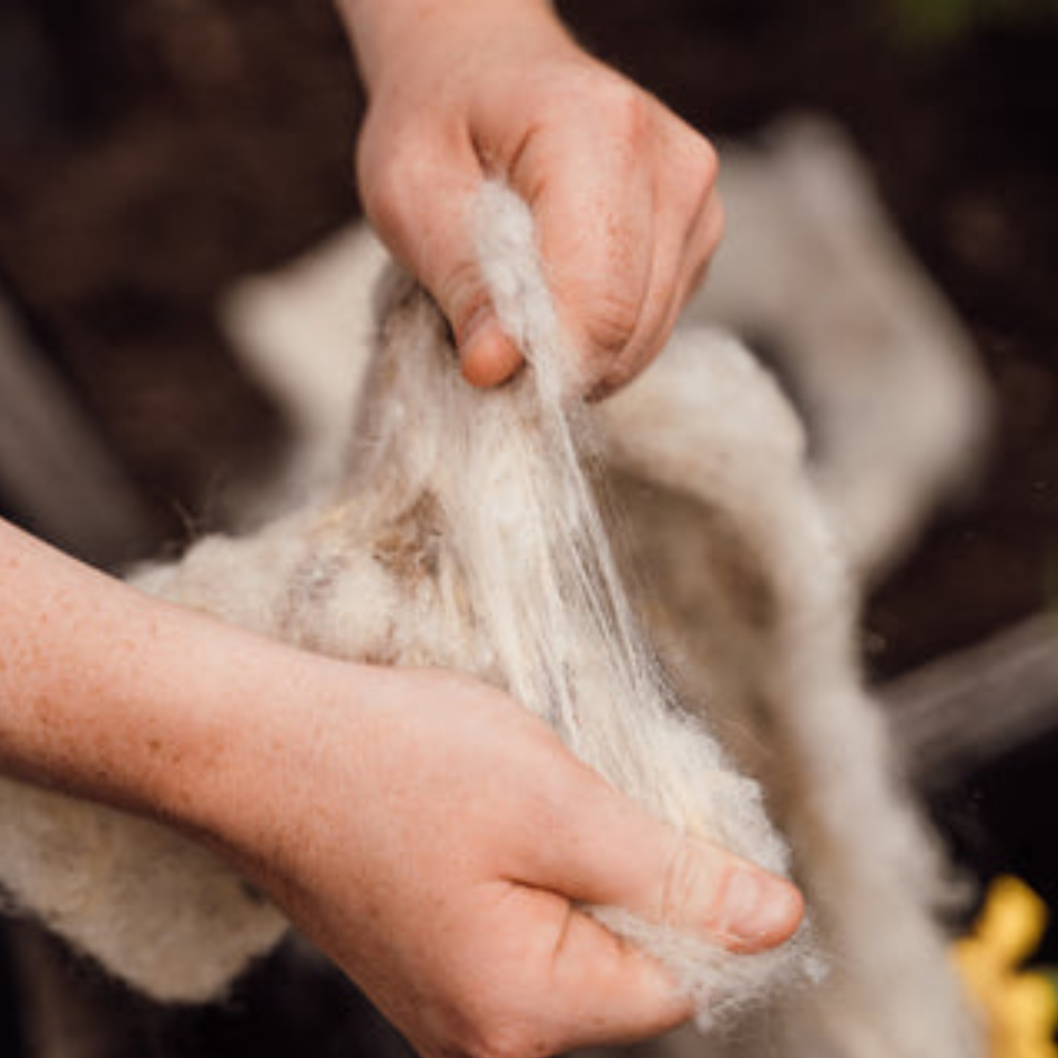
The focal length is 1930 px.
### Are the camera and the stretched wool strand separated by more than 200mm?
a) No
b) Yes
b) Yes

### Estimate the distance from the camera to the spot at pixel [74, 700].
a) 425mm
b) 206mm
a) 425mm

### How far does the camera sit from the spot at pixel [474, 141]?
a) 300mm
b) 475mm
b) 475mm

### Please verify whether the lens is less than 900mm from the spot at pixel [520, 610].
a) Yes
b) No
a) Yes

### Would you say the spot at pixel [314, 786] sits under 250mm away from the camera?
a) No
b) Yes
a) No

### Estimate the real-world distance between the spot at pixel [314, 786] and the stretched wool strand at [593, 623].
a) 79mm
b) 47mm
a) 79mm

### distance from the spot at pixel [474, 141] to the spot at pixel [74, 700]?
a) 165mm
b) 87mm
a) 165mm

